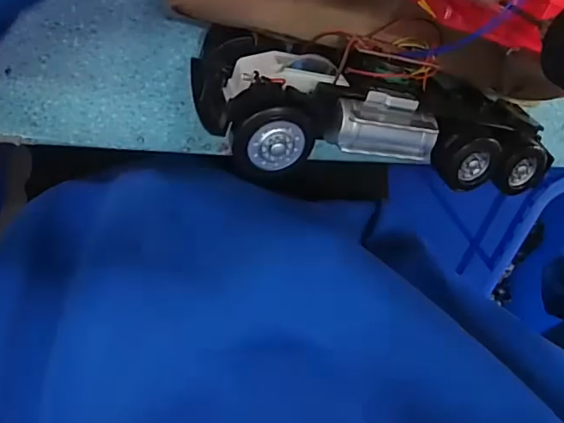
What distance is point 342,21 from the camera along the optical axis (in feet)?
0.761

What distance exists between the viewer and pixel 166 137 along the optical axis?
0.912ft

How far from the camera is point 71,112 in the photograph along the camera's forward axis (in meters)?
0.253

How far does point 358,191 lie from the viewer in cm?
35.8
